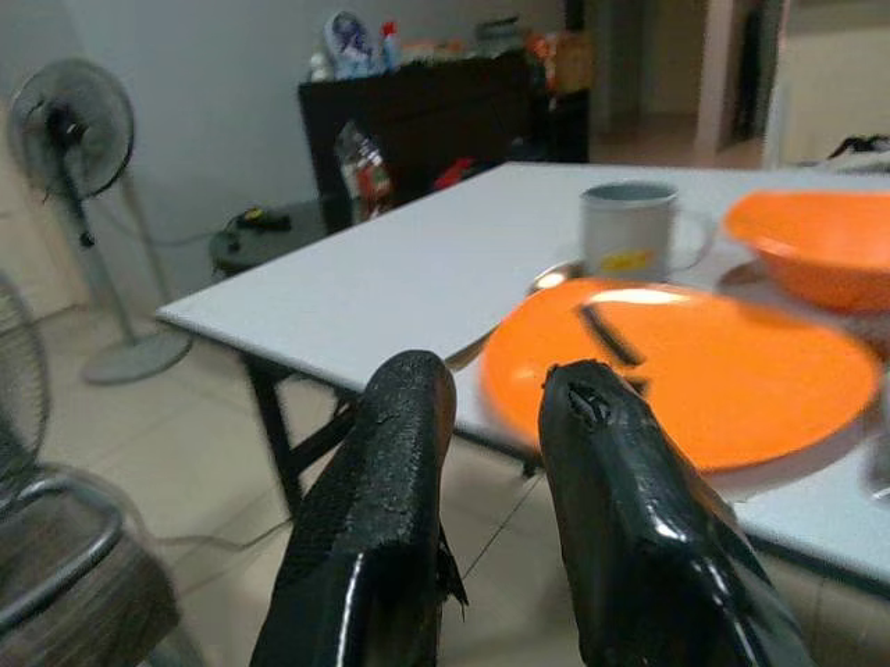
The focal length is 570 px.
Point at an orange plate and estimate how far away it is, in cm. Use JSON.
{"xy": [753, 382], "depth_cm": 35.7}
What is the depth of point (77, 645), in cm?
61.2
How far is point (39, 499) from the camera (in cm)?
78.0
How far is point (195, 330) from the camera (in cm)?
55.7
